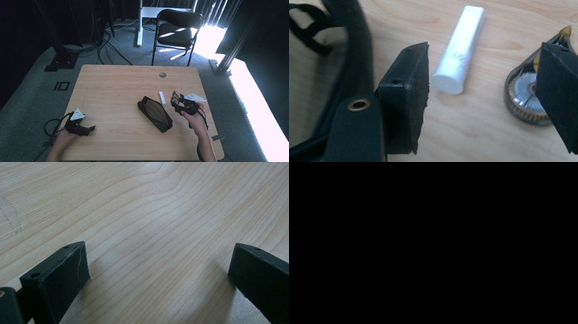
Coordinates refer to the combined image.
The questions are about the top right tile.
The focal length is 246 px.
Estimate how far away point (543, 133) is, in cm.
17.7
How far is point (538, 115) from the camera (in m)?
0.177
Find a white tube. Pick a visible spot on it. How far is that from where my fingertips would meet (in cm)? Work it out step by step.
Where the fingertips would meet: pixel (478, 65), depth ~ 11.2 cm
White tube: pixel (460, 48), depth ~ 20.4 cm
Ahead = object depth - fingertip depth = 20.4 - 11.2 = 9.2 cm
Right of the fingertips ~ -0.8 cm
Down from the fingertips ~ -0.9 cm
Straight-line distance = sqrt(ahead**2 + right**2 + down**2) = sqrt(9.2**2 + (-0.8)**2 + (-0.9)**2) = 9.3 cm
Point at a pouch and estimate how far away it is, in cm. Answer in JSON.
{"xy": [305, 63], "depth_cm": 24.0}
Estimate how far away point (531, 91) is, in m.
0.184
